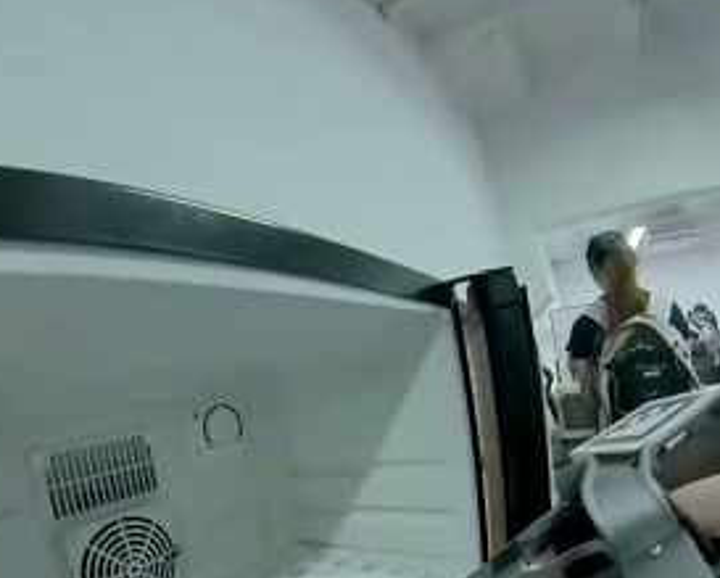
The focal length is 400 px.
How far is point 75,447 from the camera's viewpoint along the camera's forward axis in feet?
0.734

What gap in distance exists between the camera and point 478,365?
299 millimetres

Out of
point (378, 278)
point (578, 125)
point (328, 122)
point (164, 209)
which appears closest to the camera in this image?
point (164, 209)

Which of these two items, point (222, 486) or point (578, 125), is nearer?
point (222, 486)

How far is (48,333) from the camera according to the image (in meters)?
0.109

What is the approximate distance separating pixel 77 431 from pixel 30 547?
0.296 ft

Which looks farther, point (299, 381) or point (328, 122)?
point (328, 122)

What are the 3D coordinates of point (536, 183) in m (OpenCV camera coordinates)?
(1.320, -0.840, 3.099)

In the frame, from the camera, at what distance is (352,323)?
230 mm

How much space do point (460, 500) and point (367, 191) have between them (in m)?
0.867

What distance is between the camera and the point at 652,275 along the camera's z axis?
4.306 metres

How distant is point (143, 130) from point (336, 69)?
765mm

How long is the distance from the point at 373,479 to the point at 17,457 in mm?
276

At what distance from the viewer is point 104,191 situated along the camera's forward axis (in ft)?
0.325

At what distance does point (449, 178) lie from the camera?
6.159 ft

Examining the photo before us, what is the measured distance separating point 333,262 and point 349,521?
0.825 feet

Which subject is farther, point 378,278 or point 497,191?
point 497,191

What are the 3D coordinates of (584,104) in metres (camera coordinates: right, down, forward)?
(1.673, -1.472, 2.987)

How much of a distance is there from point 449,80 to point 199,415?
9.809 ft

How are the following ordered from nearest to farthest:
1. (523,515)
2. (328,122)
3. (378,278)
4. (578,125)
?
1. (378,278)
2. (523,515)
3. (328,122)
4. (578,125)

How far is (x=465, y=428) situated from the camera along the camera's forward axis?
0.285 meters

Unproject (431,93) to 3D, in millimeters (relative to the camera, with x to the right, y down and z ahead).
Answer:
(368, -1006, 2115)

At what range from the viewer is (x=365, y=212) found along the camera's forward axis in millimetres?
987
